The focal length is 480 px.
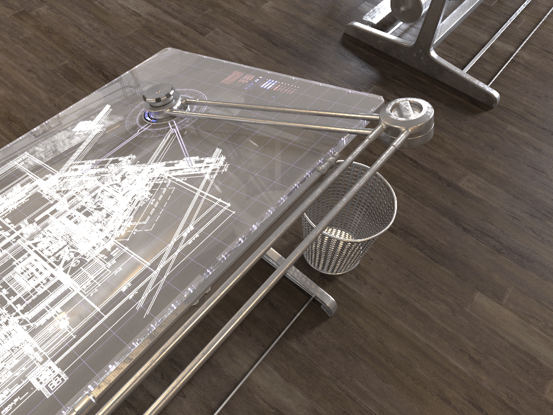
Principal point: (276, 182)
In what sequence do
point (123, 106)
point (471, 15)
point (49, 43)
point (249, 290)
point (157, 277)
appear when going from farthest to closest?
point (471, 15) → point (49, 43) → point (249, 290) → point (123, 106) → point (157, 277)

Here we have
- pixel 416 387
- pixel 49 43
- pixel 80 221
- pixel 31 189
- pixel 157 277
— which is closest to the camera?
pixel 157 277

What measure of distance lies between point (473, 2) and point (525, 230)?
156 centimetres

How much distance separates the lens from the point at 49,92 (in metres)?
2.47

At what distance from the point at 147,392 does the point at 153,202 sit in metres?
0.86

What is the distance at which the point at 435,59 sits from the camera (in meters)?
2.62

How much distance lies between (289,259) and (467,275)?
1.39 meters

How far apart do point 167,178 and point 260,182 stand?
0.79 feet

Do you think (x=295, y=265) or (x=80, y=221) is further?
(x=295, y=265)

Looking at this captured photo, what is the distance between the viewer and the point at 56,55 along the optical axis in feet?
8.67

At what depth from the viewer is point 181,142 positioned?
1.26 metres

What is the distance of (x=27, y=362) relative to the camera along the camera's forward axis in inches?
32.7

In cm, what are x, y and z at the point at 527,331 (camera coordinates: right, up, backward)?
(96, -57, -183)

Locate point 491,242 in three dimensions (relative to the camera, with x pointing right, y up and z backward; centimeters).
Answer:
(93, -26, -206)

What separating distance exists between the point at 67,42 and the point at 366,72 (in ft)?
5.60

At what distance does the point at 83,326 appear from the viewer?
867 millimetres

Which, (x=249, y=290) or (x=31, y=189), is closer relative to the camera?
(x=31, y=189)

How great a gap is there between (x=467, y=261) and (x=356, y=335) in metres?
0.60

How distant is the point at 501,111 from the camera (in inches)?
101

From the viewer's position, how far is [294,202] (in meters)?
1.01

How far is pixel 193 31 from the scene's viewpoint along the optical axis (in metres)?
2.85

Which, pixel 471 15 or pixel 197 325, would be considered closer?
pixel 197 325

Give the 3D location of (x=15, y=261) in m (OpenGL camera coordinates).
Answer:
(-0.57, -0.17, -1.04)
